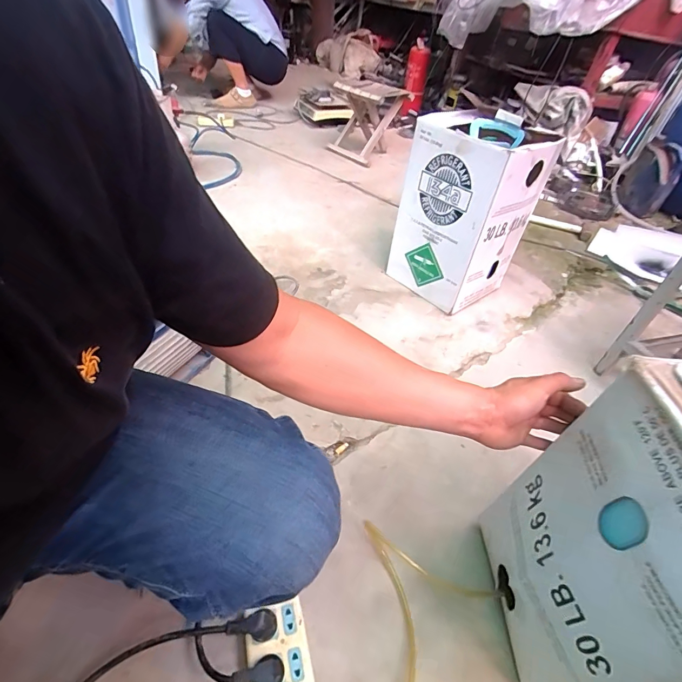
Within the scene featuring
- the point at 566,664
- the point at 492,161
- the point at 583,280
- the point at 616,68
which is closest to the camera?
the point at 566,664

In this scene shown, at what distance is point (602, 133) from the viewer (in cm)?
191.5

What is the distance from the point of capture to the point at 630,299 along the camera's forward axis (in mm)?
1254

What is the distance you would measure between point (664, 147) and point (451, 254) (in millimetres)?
1286

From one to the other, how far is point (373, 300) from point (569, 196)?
1173 mm

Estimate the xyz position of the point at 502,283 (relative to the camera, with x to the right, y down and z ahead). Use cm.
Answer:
(47.4, -16.9, 115.8)

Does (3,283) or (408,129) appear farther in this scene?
(408,129)

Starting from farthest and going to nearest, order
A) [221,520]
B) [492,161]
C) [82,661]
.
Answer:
[492,161] > [82,661] > [221,520]

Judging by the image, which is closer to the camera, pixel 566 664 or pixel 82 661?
pixel 566 664

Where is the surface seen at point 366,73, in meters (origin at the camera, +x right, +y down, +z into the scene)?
(0.150, -1.564, 2.313)

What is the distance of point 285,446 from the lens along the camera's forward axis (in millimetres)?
330

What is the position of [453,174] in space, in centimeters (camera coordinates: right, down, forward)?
(24.4, -36.2, 86.1)

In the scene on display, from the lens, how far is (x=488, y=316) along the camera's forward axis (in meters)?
1.071

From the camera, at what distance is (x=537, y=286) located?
1.189m

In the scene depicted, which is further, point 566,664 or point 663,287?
point 663,287

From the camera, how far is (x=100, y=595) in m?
0.558

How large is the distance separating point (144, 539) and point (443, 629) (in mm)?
474

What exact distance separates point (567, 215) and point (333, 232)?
91.9 centimetres

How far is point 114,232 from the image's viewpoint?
206 mm

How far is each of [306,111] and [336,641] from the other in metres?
2.168

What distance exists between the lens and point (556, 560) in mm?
447

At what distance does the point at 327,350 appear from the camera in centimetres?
39.1

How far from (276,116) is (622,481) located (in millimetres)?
2226
